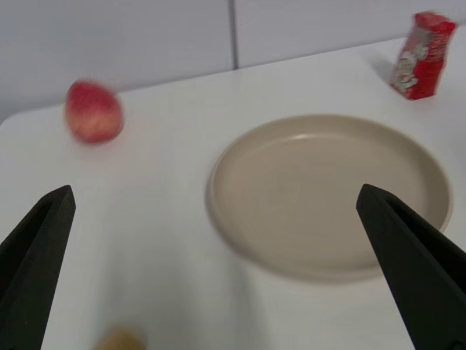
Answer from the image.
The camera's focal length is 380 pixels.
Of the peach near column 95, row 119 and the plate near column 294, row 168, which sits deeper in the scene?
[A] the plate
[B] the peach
[B]
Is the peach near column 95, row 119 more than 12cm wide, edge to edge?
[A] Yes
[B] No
[B]
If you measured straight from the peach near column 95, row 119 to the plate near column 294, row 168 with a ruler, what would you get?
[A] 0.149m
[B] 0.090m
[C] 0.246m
[C]
